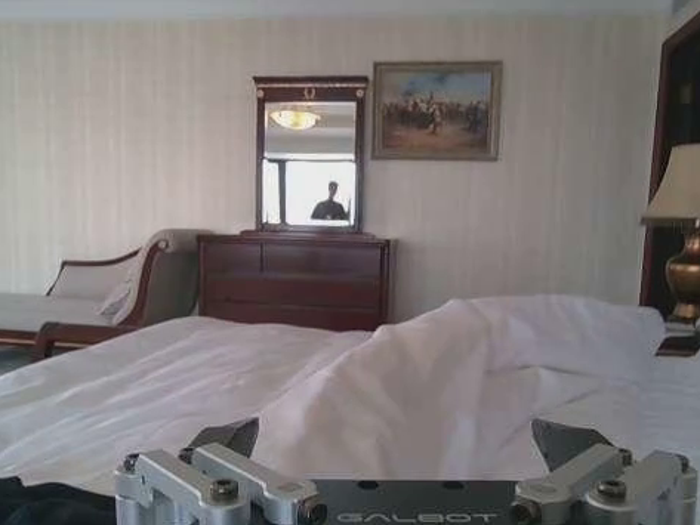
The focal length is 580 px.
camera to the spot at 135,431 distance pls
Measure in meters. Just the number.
0.907
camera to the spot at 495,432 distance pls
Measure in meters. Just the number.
0.602
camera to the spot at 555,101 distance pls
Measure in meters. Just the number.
3.522
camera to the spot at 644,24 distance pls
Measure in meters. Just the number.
3.417
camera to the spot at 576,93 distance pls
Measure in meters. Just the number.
3.499
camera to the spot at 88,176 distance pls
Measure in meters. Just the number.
4.009
